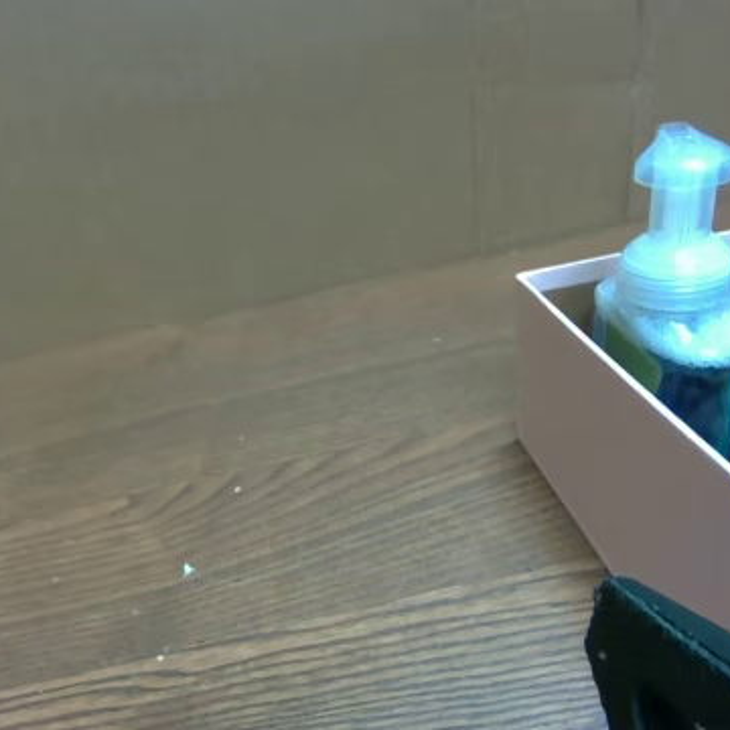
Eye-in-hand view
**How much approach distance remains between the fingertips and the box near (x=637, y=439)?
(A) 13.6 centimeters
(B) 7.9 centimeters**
(A) 13.6 centimeters

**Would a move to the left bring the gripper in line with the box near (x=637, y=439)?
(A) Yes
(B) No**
(B) No

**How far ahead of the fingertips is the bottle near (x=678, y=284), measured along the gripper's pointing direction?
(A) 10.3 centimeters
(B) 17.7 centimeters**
(B) 17.7 centimeters

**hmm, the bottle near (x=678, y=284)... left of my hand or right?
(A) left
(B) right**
(B) right

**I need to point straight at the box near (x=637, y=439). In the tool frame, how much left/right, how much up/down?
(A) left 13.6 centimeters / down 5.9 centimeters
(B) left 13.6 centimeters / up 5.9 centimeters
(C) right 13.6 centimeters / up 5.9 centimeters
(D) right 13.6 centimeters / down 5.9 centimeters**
(D) right 13.6 centimeters / down 5.9 centimeters

